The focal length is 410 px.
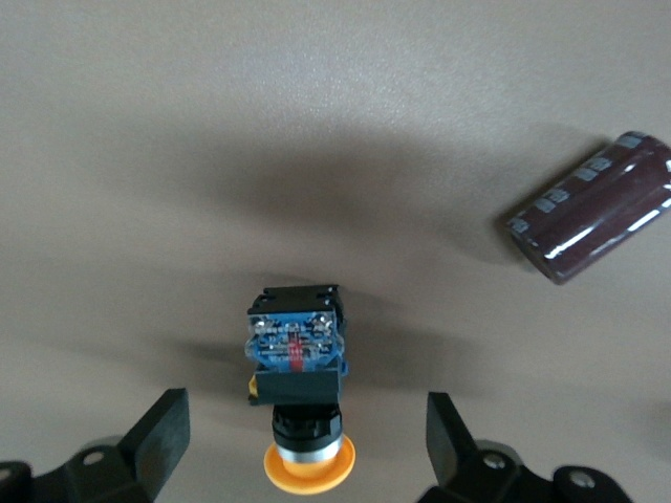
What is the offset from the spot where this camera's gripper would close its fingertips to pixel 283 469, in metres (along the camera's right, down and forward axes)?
(-0.012, 0.031, 0.005)

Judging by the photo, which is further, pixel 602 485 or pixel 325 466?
pixel 325 466

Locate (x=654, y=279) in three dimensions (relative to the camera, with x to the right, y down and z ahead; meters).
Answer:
(0.129, 0.011, 0.164)

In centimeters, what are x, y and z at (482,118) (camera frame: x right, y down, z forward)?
(5.4, -5.0, 15.1)

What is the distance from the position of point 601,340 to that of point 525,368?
3.4 cm

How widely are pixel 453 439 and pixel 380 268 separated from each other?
73mm

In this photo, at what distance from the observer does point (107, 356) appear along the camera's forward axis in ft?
0.616

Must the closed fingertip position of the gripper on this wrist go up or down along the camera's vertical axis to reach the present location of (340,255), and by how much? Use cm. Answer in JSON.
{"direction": "up", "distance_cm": 5.9}

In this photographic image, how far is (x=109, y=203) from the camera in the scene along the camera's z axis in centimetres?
16.7

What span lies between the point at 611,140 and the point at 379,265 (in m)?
0.099

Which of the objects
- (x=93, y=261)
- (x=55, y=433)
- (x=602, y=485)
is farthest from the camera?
(x=55, y=433)

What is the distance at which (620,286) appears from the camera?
16.6cm

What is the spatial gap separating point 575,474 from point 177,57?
0.181 metres

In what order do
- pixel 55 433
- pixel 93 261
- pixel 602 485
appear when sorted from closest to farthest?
pixel 602 485 < pixel 93 261 < pixel 55 433

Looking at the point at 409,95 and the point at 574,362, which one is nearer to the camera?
the point at 409,95

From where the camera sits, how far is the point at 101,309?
18.1 cm

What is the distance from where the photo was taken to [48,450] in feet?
0.673

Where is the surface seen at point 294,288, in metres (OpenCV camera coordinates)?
(-0.018, 0.015, 0.169)

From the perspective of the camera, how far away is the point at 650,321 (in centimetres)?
16.9

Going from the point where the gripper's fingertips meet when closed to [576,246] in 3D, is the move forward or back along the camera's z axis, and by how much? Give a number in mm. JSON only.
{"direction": "back", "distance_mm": 27}

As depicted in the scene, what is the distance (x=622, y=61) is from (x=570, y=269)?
0.077 meters

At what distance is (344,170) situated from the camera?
15.9 cm

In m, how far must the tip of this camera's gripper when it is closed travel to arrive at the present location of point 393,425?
0.051

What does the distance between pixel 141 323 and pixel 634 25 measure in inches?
8.88

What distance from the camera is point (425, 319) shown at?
0.175m

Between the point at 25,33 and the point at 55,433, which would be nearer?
the point at 25,33

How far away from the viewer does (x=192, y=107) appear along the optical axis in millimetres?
155
